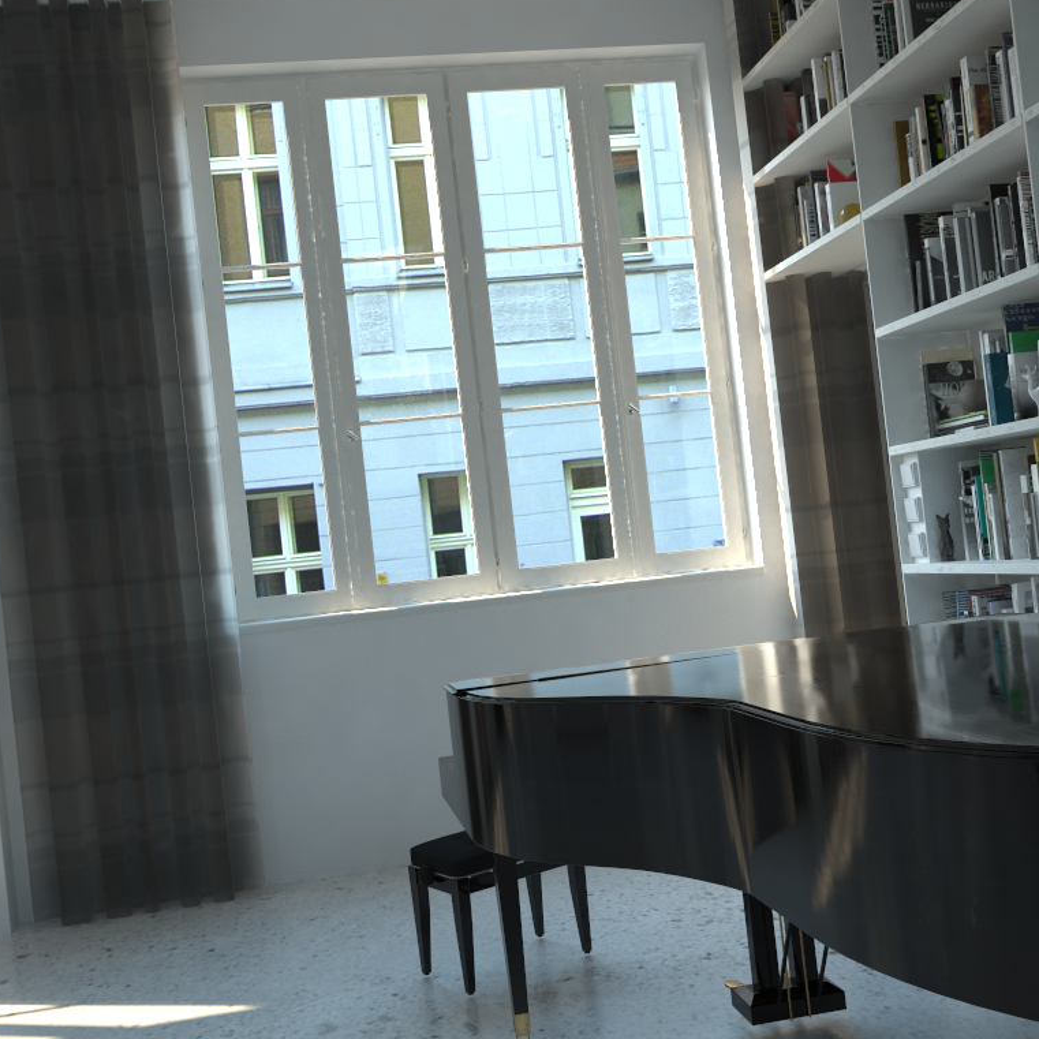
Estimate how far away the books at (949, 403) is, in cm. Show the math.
Endpoints: (938, 360), (938, 435)
Actual size ≈ 23.1 cm
Apparent size = 435 − 360 = 75 px
Focal length ≈ 1210 px
Depth = focal length × actual size / apparent size = 1210 × 23.1 / 75 = 372.7 cm
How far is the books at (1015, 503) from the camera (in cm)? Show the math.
Endpoints: (1013, 448), (1013, 558)
Actual size ≈ 30.8 cm
Apparent size = 558 − 448 = 110 px
Depth = focal length × actual size / apparent size = 1210 × 30.8 / 110 = 338.8 cm
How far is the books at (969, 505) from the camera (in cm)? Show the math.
Endpoints: (901, 505), (1006, 505)
Actual size ≈ 32.1 cm
Apparent size = 1006 − 901 = 105 px
Depth = focal length × actual size / apparent size = 1210 × 32.1 / 105 = 369.9 cm
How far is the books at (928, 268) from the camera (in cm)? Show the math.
Endpoints: (919, 213), (929, 306)
Actual size ≈ 28.9 cm
Apparent size = √((929 − 919)² + (306 − 213)²) = 94 px
Depth = focal length × actual size / apparent size = 1210 × 28.9 / 94 = 372.0 cm
